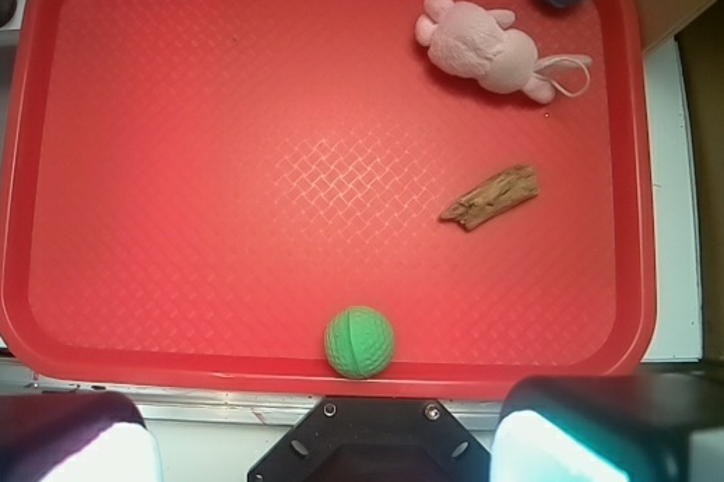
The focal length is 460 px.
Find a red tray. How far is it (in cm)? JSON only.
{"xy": [39, 123], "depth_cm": 30.4}
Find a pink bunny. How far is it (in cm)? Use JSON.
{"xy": [484, 45], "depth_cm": 26.0}
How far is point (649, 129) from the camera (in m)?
0.296
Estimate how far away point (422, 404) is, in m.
0.271
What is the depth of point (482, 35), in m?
0.258
